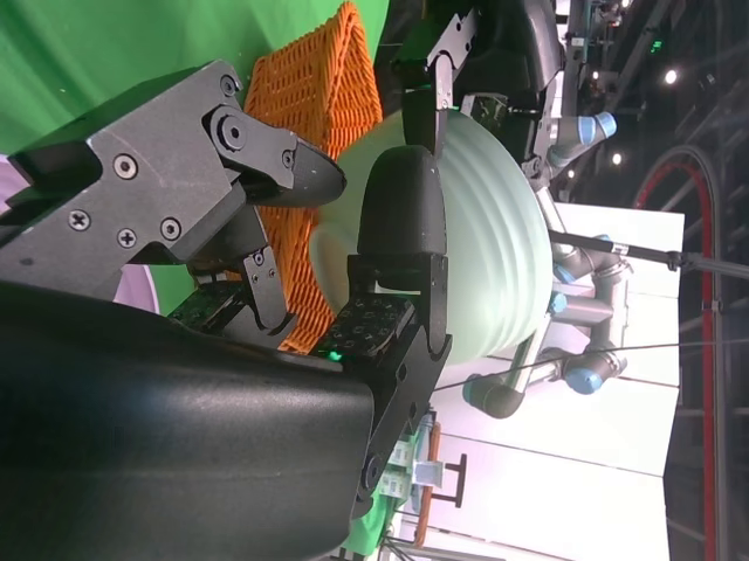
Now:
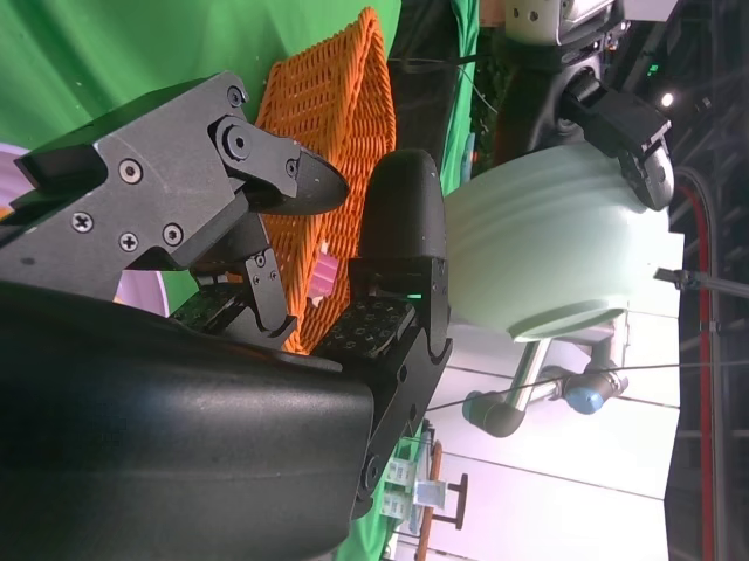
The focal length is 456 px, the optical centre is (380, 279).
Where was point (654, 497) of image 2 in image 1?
[654, 474]
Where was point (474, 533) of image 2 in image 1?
[474, 510]
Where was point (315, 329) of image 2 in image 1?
[306, 316]
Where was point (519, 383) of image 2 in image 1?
[518, 365]
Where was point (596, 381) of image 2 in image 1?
[595, 362]
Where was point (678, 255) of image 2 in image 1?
[678, 235]
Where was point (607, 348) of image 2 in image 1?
[606, 329]
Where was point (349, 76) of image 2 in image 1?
[328, 71]
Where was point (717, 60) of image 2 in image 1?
[722, 34]
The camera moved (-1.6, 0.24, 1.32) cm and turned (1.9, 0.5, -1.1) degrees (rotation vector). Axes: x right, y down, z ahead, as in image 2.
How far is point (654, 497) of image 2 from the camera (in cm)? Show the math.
In image 1: (654, 474)
Lens distortion: small
With the camera's turn undone = (654, 474) rotated by (-1.9, -0.5, 1.1) degrees = (649, 496)
Parallax in x = 649 - 654 = -5 px, too small to triangulate
Estimated depth: about 178.6 cm
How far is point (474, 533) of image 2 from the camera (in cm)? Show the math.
In image 1: (474, 510)
Lens distortion: small
With the camera's turn undone = (474, 510) rotated by (-1.9, -0.5, 1.1) degrees = (467, 531)
Parallax in x = 467 - 474 = -7 px, too small to triangulate
Estimated depth: about 179.5 cm
